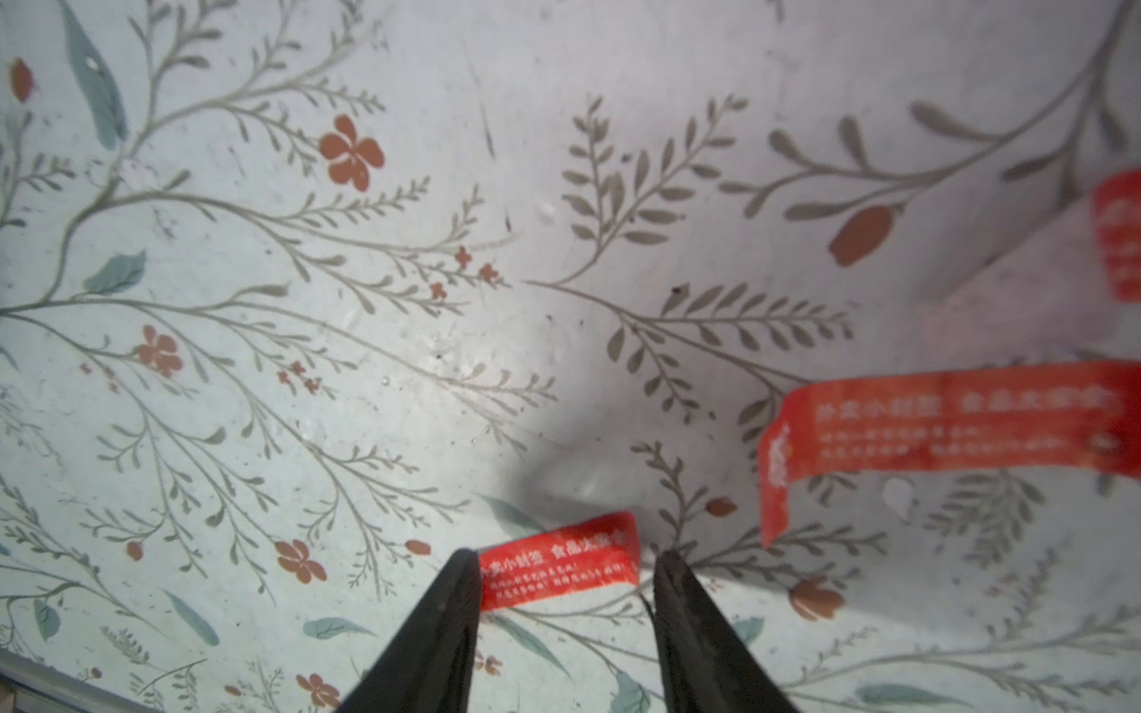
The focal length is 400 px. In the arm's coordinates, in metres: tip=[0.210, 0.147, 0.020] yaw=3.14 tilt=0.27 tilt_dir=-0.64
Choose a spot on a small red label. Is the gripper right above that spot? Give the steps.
Small red label: pixel (555, 570)
Spot straight below the gripper: (577, 538)
Gap right in the image ≈ -0.007 m
Gap up in the image ≈ -0.012 m
Image right, in the arm's axes = (cos(yaw), sin(yaw)) = (cos(3.14), sin(3.14)) = (-1.000, 0.002)
Image up, in the arm's axes = (-sin(yaw), cos(yaw)) = (-0.002, -1.000)
Move = gap right × image right + gap up × image up = -0.007 × (-1.000, 0.002) + (-0.012) × (-0.002, -1.000) = (0.007, 0.012) m
Target = tip + move = (0.210, 0.147) + (0.007, 0.012) = (0.217, 0.159) m
Length of the move = √(0.007² + 0.012²) = 0.014 m
Lined up (within 0.02 m)? 0.014 < 0.02, so yes
